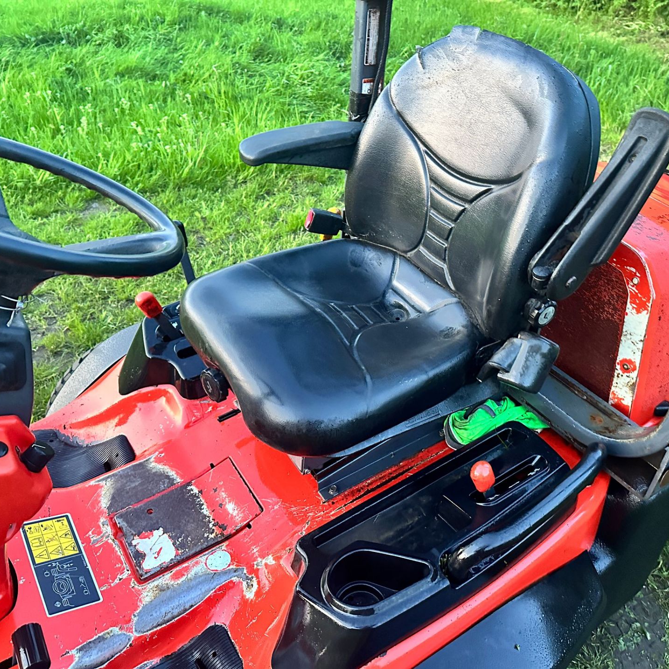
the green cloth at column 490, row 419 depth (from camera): 174 centimetres
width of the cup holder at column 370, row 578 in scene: 9 centimetres
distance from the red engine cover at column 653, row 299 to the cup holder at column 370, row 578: 63 centimetres
